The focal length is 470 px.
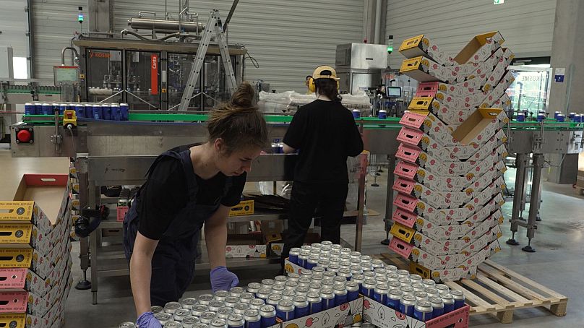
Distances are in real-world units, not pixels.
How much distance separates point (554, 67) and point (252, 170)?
270 inches

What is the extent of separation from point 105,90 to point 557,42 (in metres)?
7.35

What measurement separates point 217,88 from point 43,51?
5.15 meters

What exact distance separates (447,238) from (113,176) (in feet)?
7.88

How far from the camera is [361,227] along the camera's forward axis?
386 centimetres

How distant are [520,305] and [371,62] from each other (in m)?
6.05

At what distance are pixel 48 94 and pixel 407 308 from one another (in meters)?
7.75

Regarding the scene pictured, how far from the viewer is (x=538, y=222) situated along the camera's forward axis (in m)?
5.79

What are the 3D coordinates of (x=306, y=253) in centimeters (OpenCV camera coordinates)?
(7, 40, 211)

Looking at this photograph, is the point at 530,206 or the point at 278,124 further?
the point at 530,206

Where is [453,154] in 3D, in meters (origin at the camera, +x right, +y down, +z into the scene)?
(1.18, -0.07, 3.45)

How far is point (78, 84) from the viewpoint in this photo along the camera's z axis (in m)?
6.78

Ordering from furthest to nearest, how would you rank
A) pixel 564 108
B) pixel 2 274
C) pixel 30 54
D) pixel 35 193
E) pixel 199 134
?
pixel 30 54
pixel 564 108
pixel 199 134
pixel 35 193
pixel 2 274

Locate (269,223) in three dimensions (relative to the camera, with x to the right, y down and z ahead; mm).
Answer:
(-202, 529, 4188)

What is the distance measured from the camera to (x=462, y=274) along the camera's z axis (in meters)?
3.64

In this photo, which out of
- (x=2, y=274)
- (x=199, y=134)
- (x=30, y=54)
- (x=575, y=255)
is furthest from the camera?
(x=30, y=54)

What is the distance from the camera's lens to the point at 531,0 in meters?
8.32

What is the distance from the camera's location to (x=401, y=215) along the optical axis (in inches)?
142

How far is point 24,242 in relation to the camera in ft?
7.13

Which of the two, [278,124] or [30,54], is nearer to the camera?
[278,124]

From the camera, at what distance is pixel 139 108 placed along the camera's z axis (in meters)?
7.40

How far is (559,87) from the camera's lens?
8.03 metres
